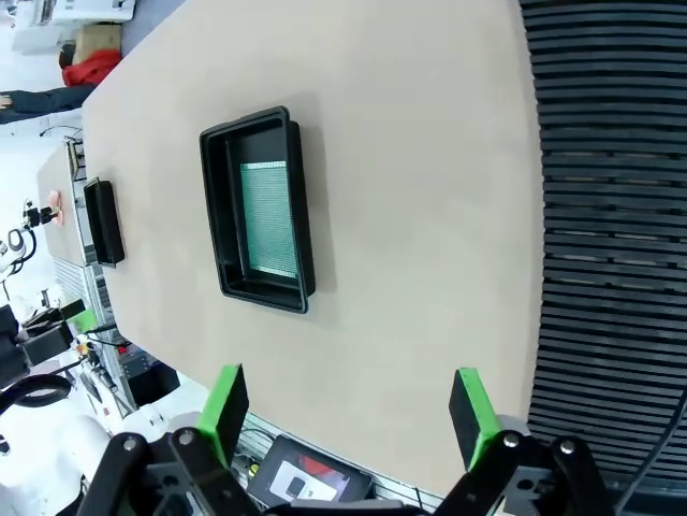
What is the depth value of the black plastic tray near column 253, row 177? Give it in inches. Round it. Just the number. 16
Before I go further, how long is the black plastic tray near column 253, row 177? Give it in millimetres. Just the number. 190
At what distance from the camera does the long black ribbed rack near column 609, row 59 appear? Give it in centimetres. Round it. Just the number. 16
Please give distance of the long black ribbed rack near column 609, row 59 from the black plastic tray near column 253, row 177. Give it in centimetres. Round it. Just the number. 34
